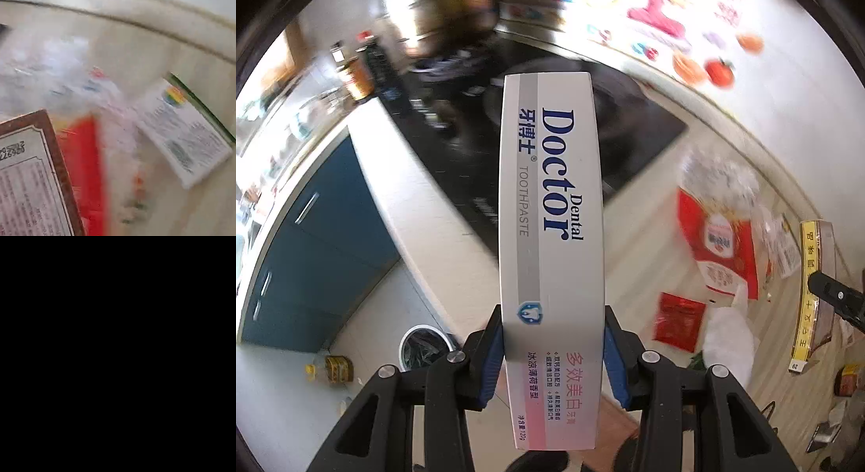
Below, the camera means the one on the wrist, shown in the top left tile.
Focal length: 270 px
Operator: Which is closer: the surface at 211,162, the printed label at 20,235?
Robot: Weighing the surface at 211,162 against the printed label at 20,235 for camera distance, the nearer is the printed label at 20,235.
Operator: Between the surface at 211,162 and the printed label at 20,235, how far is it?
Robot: Between the printed label at 20,235 and the surface at 211,162, the distance is 16.8 cm.
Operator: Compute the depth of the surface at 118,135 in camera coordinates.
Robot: The surface at 118,135 has a depth from the camera of 22.4 cm.
